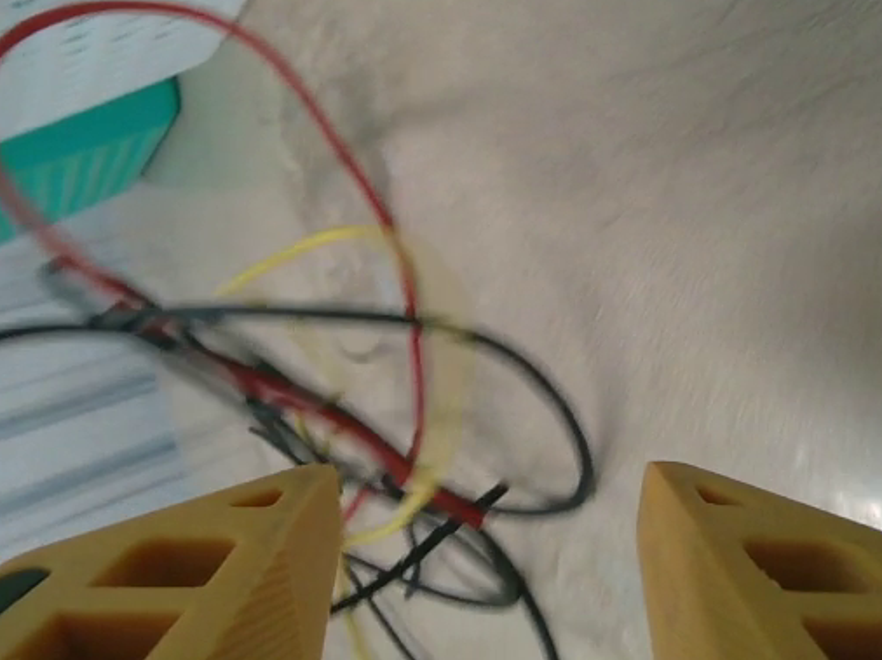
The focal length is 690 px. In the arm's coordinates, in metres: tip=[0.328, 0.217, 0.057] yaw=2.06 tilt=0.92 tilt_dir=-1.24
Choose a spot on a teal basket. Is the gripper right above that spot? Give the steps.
Teal basket: at (84, 157)
Going straight down, the gripper lands at: (706, 385)
Error right in the picture ≈ -0.313 m
Error up in the picture ≈ -0.005 m (measured in the arm's xy plane; from this camera angle, the point appears above the landing spot)
Picture right, in the arm's axes = (cos(yaw), sin(yaw)) = (cos(2.06), sin(2.06)) = (-0.470, 0.883)
Picture up, in the arm's axes = (-sin(yaw), cos(yaw)) = (-0.883, -0.470)
Move = error right × picture right + error up × picture up = -0.313 × (-0.470, 0.883) + (-0.005) × (-0.883, -0.470) = (0.152, -0.274) m
Goal = tip + move = (0.328, 0.217) + (0.152, -0.274) = (0.480, -0.057) m
Length of the move = √(0.152² + (-0.274)²) = 0.313 m
Lined up (within 0.02 m)? 0.313 ≥ 0.02, so no
